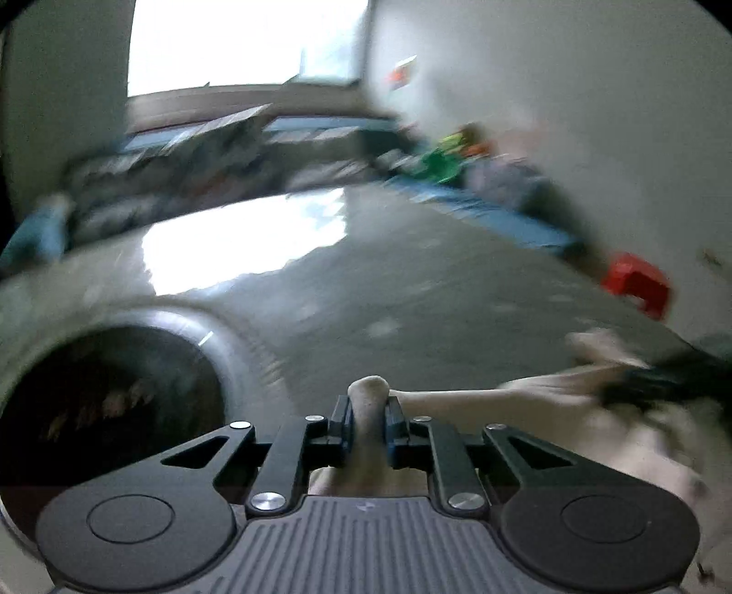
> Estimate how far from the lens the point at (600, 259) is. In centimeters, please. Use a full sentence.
The estimated depth of the point at (600, 259) from the camera is 166.8 cm.
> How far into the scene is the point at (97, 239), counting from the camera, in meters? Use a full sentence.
The point at (97, 239) is at a depth of 1.065 m.
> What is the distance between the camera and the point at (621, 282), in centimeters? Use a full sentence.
The point at (621, 282) appears at a camera distance of 110.8 cm.
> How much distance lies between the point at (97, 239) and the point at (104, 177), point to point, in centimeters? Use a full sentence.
Taking depth into account, the point at (97, 239) and the point at (104, 177) are 34.0 cm apart.
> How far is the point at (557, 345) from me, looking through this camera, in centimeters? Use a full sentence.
The distance between the lens and the point at (557, 345) is 30.7 cm.
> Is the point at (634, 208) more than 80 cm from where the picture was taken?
Yes.
